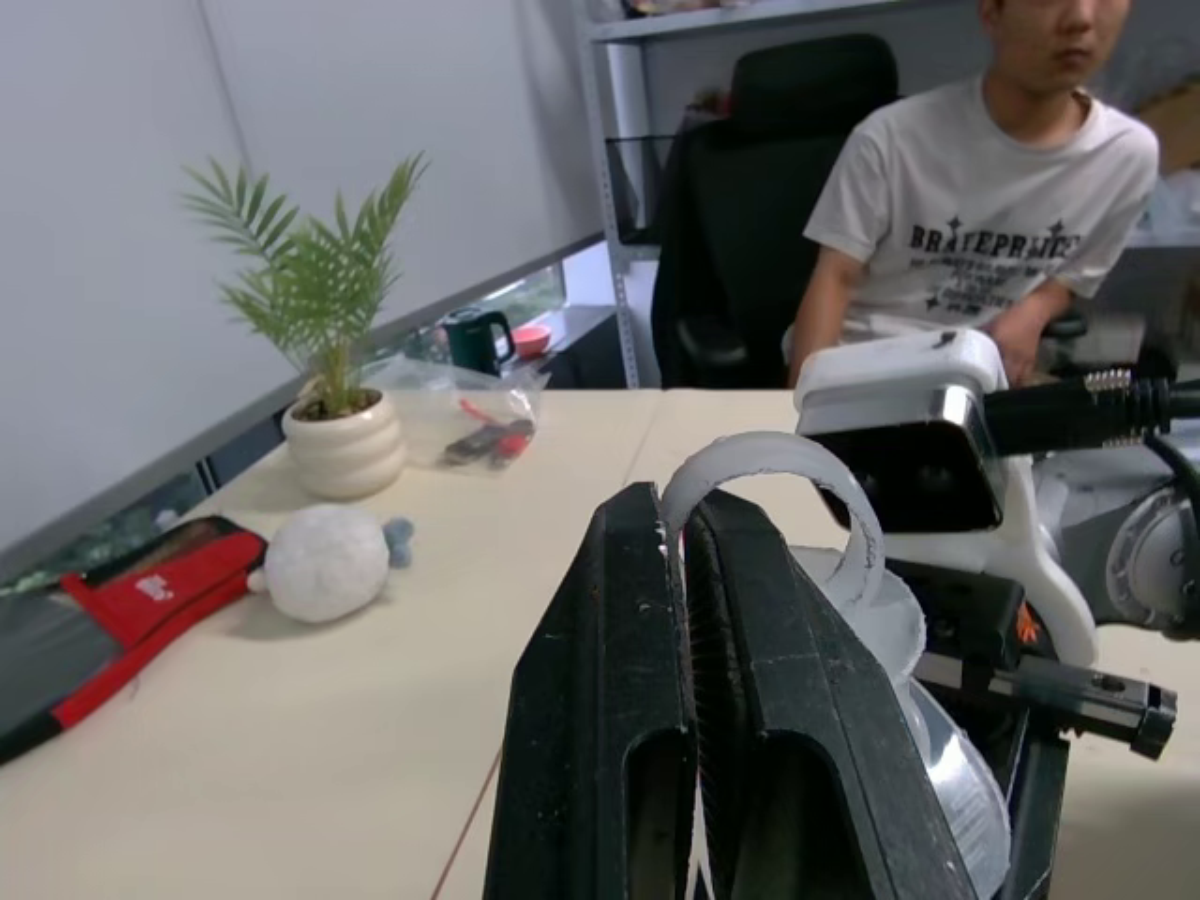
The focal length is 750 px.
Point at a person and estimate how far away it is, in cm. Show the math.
Pixel: (992, 186)
Edge pixels: (824, 193), (1152, 193)
Size in the image = 1152 - 824 = 328 px
Real size ≈ 45.9 cm
Distance from the camera = focal length · real size / size in the image = 750 · 45.9 / 328 = 105.0 cm
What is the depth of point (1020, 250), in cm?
108.7
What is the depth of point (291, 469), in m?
0.691
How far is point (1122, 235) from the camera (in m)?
1.091
